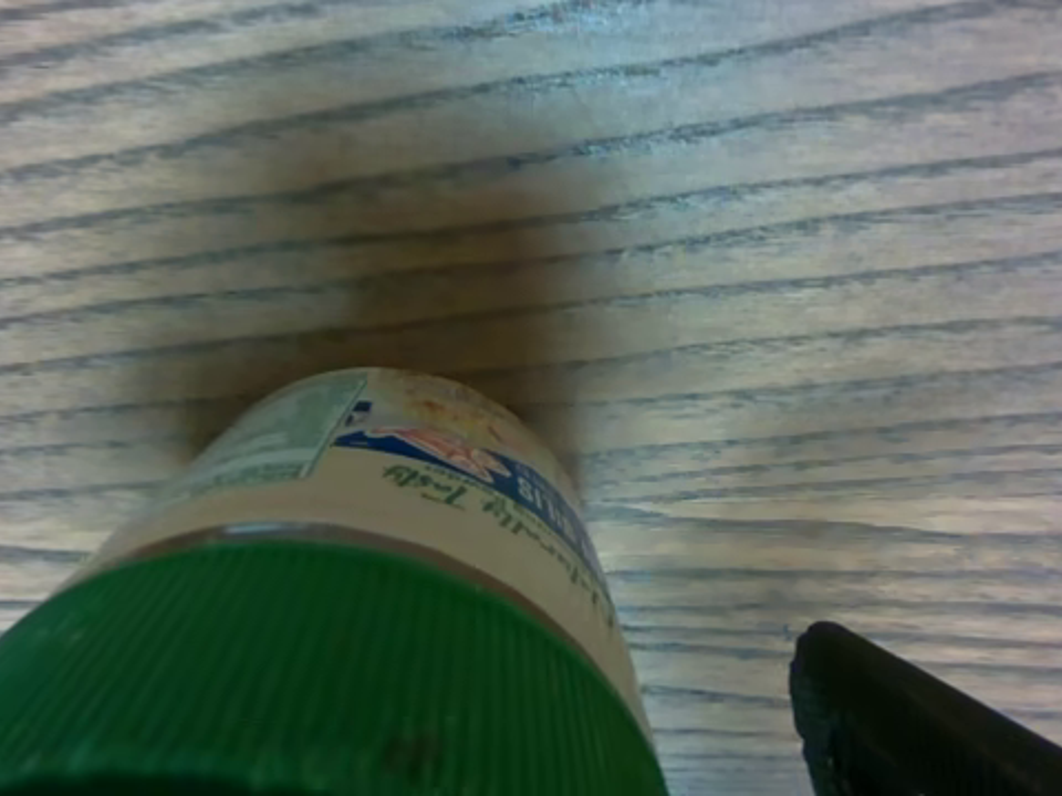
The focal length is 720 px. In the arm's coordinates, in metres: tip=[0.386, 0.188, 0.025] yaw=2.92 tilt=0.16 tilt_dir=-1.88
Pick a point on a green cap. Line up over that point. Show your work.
Green cap: pixel (248, 666)
Where the gripper would land: (464, 547)
Gap right in the image: about -0.016 m
Gap up in the image: about 0.026 m, ignoring height (the point only appears below the landing spot because of the viewpoint)
Image right, in the arm's axes = (cos(yaw), sin(yaw)) = (cos(2.92), sin(2.92)) = (-0.976, 0.220)
Image up, in the arm's axes = (-sin(yaw), cos(yaw)) = (-0.220, -0.976)
Move = gap right * image right + gap up * image up = -0.016 * (-0.976, 0.220) + 0.026 * (-0.220, -0.976) = (0.010, -0.029) m
Goal = tip + move = (0.386, 0.188) + (0.010, -0.029) = (0.396, 0.159) m
Length of the move = sqrt(0.010^2 + (-0.029)^2) = 0.031 m
Already lined up (within 0.02 m)? 0.031 >= 0.02, so no
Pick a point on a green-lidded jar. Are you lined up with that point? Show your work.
Green-lidded jar: pixel (332, 633)
Where the gripper would land: (464, 547)
Gap right in the image: about -0.011 m
Gap up in the image: about 0.026 m, ignoring height (the point only appears below the landing spot because of the viewpoint)
Image right, in the arm's axes = (cos(yaw), sin(yaw)) = (cos(2.92), sin(2.92)) = (-0.976, 0.220)
Image up, in the arm's axes = (-sin(yaw), cos(yaw)) = (-0.220, -0.976)
Move = gap right * image right + gap up * image up = -0.011 * (-0.976, 0.220) + 0.026 * (-0.220, -0.976) = (0.005, -0.028) m
Goal = tip + move = (0.386, 0.188) + (0.005, -0.028) = (0.391, 0.160) m
Length of the move = sqrt(0.005^2 + (-0.028)^2) = 0.028 m
Lined up (within 0.02 m)? 0.028 >= 0.02, so no
